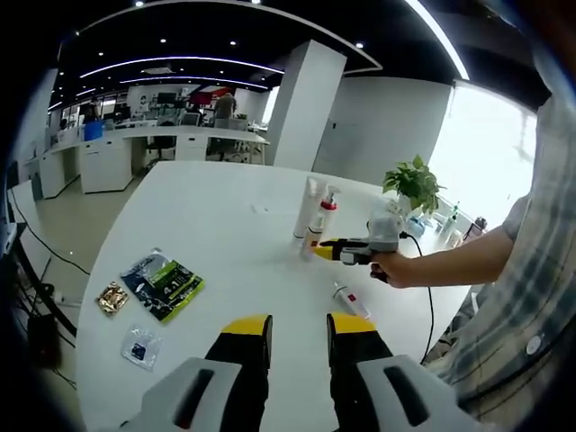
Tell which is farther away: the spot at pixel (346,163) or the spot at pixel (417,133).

The spot at pixel (346,163)

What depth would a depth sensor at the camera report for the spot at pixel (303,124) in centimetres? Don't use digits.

Two hundred fifty-eight centimetres

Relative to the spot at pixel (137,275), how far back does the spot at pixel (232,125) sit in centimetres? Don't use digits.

Two hundred eighty-three centimetres

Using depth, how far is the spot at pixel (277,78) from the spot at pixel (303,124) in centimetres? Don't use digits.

Four hundred nine centimetres

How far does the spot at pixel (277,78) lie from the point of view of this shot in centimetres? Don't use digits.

Four hundred eighty-one centimetres

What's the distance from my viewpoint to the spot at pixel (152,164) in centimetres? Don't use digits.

Two hundred forty-three centimetres

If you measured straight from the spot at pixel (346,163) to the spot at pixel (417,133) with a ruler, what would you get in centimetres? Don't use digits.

One hundred forty-two centimetres

